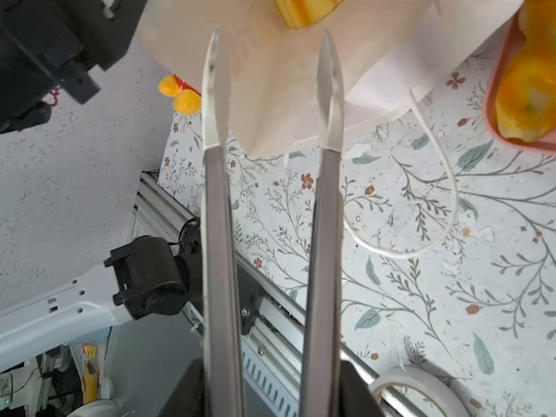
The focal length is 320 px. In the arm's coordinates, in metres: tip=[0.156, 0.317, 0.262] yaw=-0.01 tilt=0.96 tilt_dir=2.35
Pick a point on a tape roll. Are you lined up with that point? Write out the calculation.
Tape roll: at (414, 379)
Spot straight below the gripper: (479, 292)
Gap right in the image ≈ -0.049 m
Gap up in the image ≈ -0.069 m
Image right, in the arm's axes = (cos(yaw), sin(yaw)) = (cos(-0.01), sin(-0.01)) = (1.000, -0.010)
Image up, in the arm's axes = (-sin(yaw), cos(yaw)) = (0.010, 1.000)
Move = gap right × image right + gap up × image up = -0.049 × (1.000, -0.010) + (-0.069) × (0.010, 1.000) = (-0.050, -0.069) m
New position = tip + move = (0.156, 0.317) + (-0.050, -0.069) = (0.106, 0.248) m
Length of the move = √((-0.050)² + (-0.069)²) = 0.085 m
Lined up (within 0.02 m)? 0.085 ≥ 0.02, so no
